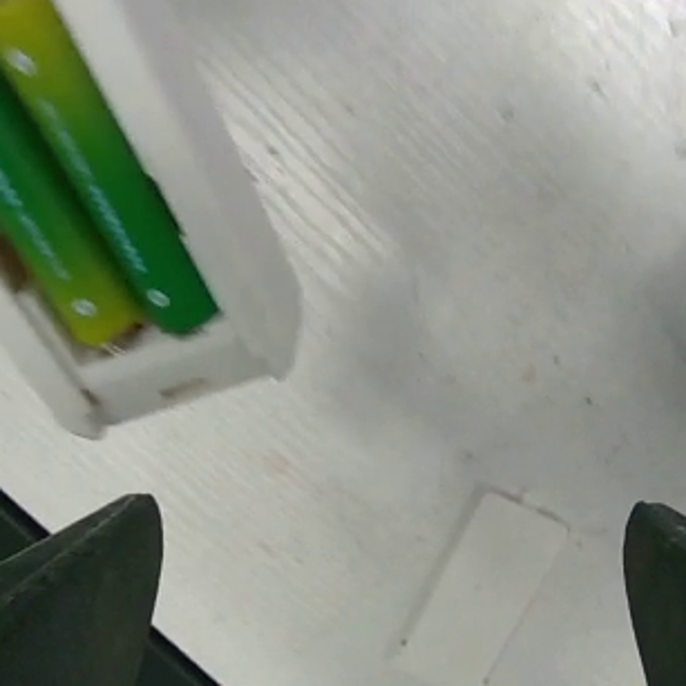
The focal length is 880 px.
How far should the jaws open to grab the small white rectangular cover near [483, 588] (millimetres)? About 28 millimetres
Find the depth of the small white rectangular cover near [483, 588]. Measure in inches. About 9 inches
